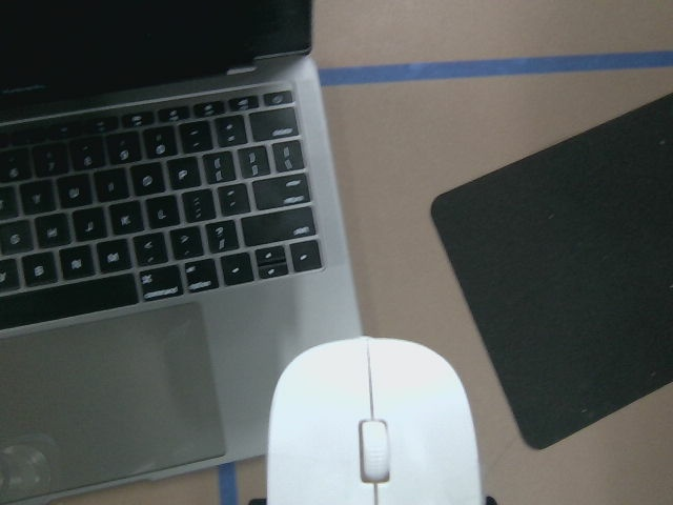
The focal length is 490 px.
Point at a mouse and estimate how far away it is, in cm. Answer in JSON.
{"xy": [374, 457], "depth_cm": 12.5}
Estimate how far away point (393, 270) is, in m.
0.285
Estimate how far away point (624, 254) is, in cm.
29.9
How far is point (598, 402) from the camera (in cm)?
29.7
